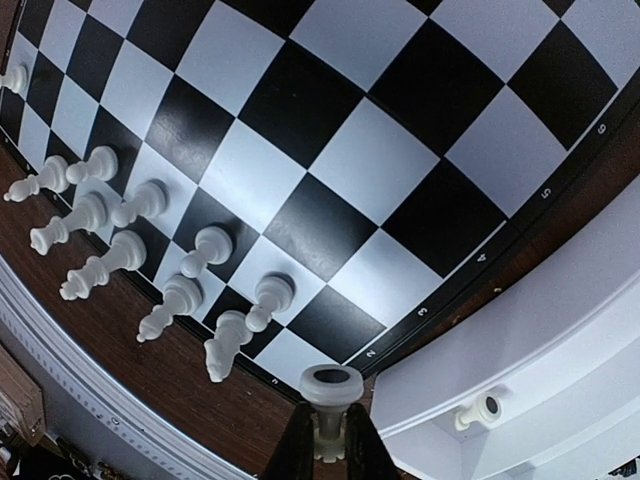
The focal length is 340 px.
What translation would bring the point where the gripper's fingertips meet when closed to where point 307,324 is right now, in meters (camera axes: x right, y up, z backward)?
(-0.009, 0.017, -0.050)

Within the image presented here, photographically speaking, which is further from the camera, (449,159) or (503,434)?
(503,434)

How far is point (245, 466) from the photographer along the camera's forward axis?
25.4 centimetres

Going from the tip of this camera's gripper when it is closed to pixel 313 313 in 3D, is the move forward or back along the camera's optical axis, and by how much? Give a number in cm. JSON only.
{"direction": "forward", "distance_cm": 4.7}

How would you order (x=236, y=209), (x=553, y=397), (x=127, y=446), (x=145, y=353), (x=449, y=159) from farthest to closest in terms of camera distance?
(x=127, y=446) → (x=145, y=353) → (x=553, y=397) → (x=236, y=209) → (x=449, y=159)

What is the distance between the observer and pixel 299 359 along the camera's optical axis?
152 millimetres

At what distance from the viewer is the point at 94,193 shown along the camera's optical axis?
0.455 feet

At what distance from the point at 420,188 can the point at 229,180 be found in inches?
2.68

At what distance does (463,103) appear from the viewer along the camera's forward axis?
0.09 metres

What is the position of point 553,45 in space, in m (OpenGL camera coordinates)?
(0.072, 0.061, -0.079)

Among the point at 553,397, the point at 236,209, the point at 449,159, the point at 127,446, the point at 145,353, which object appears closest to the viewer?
the point at 449,159

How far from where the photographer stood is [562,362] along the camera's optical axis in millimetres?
139

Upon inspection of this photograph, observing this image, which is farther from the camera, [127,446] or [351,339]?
[127,446]

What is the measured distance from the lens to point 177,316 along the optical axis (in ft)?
0.52

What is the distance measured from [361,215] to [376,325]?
0.158ft

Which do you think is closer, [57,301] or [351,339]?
[351,339]

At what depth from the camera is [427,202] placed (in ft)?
0.36

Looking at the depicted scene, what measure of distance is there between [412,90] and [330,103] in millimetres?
26

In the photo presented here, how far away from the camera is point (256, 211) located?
12.4 centimetres

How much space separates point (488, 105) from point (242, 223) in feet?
0.32

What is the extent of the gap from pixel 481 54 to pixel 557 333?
94 mm

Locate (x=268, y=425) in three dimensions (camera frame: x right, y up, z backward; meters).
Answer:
(-0.040, -0.132, -0.212)

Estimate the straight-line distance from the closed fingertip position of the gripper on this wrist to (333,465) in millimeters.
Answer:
177

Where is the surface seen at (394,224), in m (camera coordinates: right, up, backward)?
(0.024, 0.004, -0.116)

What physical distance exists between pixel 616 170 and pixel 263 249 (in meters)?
0.15

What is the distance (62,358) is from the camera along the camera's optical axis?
25.8cm

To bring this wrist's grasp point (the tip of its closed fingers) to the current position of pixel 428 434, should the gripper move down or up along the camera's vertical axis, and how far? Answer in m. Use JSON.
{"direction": "down", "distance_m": 0.055}
